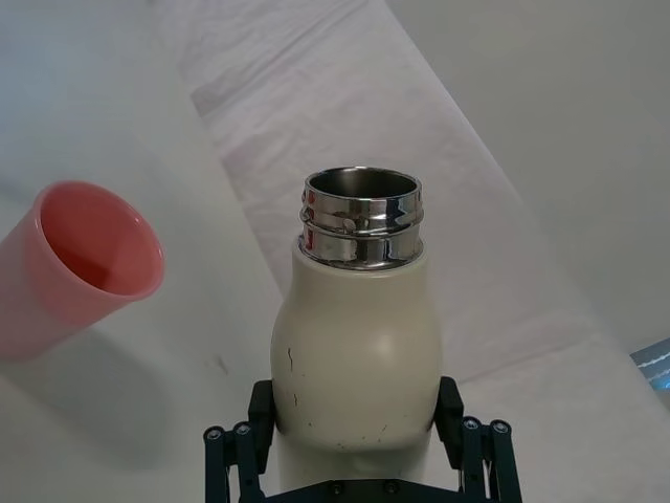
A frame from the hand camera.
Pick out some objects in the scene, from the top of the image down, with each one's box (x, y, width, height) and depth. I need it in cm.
- white cloth: [153, 0, 517, 503]; 62.5 cm
- pink plastic cup: [0, 181, 163, 178]; 23.0 cm

